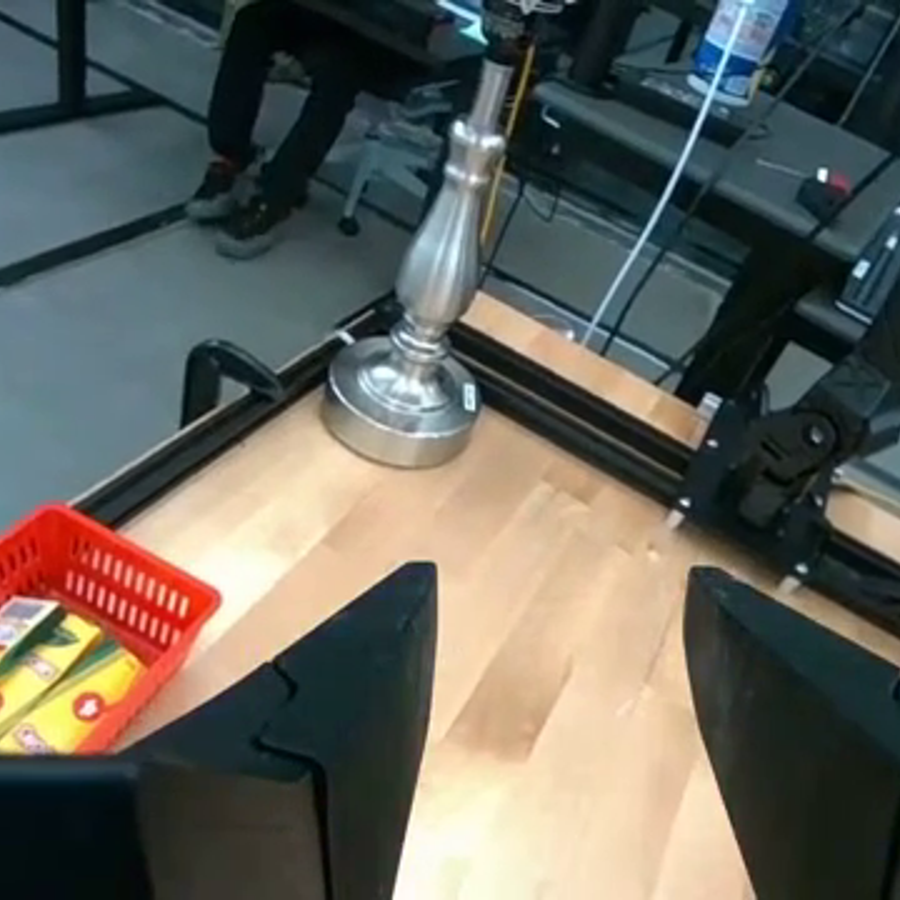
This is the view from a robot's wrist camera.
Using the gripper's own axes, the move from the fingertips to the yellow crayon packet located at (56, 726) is 21.8 centimetres left, 20.0 centimetres down and 22.5 centimetres forward.
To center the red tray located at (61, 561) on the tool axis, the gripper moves 24.7 centimetres left and 15.3 centimetres down.
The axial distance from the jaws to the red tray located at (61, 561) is 30.7 centimetres.
